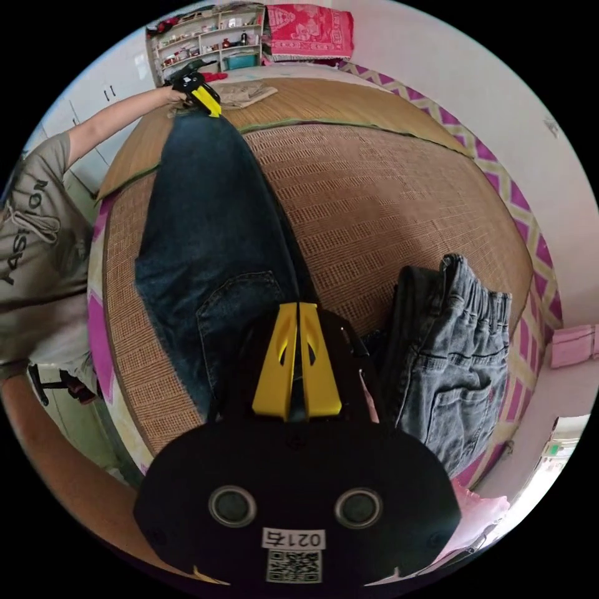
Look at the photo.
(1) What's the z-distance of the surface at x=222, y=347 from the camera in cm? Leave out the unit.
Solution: 26.9
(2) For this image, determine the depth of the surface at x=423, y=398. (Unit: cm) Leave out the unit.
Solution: 17.0
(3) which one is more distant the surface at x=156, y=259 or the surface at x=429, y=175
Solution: surface at x=429, y=175
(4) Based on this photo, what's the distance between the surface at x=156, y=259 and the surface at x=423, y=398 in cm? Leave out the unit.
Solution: 50.9
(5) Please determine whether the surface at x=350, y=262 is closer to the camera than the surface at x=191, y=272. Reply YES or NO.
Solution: NO
